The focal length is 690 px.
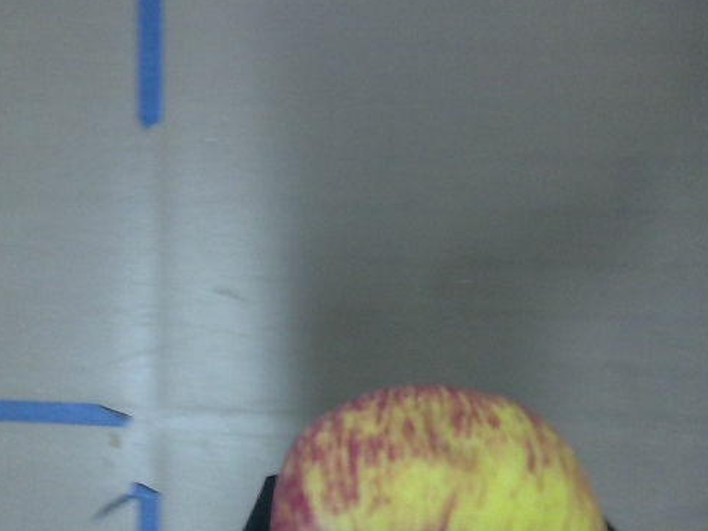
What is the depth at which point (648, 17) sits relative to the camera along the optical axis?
25.3 centimetres

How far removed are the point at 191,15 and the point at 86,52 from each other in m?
0.04

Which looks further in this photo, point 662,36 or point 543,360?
point 543,360

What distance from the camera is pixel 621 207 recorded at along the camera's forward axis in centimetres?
26.7

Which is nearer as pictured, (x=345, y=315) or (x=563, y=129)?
(x=563, y=129)

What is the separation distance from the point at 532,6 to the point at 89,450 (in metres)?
0.26

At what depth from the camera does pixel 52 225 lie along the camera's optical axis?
0.29 m

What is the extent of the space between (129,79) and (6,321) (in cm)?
11.6

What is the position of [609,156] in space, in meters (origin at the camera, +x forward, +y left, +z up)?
(0.264, -0.098, 0.042)

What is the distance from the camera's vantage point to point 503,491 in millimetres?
111

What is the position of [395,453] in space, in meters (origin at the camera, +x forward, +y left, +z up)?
(0.115, -0.007, -0.032)

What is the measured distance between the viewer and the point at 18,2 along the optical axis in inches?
10.73

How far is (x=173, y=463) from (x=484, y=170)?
0.18m

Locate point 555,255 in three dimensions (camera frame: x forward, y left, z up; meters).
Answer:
(0.272, -0.079, 0.004)

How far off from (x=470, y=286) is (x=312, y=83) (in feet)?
0.33

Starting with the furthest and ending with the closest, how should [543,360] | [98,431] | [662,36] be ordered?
[98,431] > [543,360] > [662,36]

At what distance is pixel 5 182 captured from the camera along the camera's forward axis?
0.28 metres

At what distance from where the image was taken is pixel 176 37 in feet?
0.89

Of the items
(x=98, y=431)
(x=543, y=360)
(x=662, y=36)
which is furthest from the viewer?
(x=98, y=431)

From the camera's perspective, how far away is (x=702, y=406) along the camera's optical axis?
0.28 m

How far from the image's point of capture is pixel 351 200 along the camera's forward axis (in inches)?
10.85

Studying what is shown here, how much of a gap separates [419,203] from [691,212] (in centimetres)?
10.4

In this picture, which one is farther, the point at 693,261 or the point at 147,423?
the point at 147,423
